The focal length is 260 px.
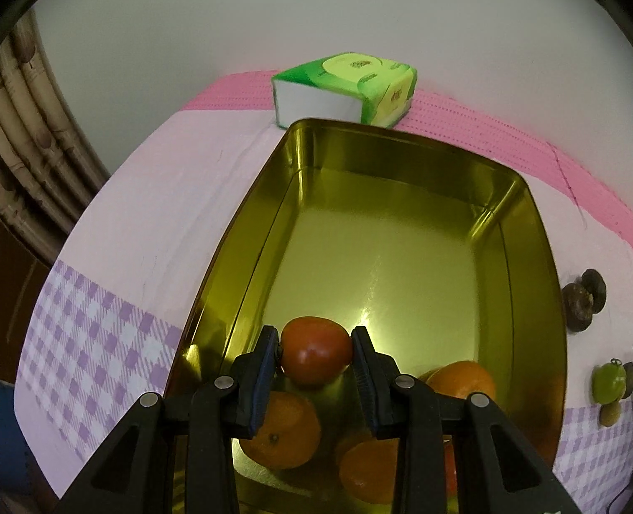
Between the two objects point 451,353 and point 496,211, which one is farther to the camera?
point 496,211

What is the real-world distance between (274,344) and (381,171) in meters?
0.148

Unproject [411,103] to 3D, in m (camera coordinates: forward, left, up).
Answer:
(0.255, -0.113, 0.184)

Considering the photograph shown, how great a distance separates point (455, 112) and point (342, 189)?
0.245 m

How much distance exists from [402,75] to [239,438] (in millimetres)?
292

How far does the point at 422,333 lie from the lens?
0.134 metres

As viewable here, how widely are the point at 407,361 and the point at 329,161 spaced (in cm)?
14.9

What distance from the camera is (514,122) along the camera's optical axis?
0.278m

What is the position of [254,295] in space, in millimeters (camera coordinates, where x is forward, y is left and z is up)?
(144, 36, -22)

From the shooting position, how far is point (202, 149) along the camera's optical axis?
0.752 ft

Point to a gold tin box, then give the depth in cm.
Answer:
(384, 151), 17.0 cm

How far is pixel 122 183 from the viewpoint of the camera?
21.2cm

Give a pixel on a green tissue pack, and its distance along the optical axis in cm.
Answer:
[350, 90], 16.7 cm

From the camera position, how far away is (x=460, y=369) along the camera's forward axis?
9.7 centimetres

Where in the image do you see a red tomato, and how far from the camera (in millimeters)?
(317, 353), 101 millimeters

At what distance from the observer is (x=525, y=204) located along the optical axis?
13.5 centimetres

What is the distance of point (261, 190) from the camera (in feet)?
0.437

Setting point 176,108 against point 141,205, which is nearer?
point 141,205

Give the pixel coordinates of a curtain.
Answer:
(28,151)

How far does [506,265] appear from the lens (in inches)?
6.07

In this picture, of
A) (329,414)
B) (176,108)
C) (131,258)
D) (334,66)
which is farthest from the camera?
(176,108)
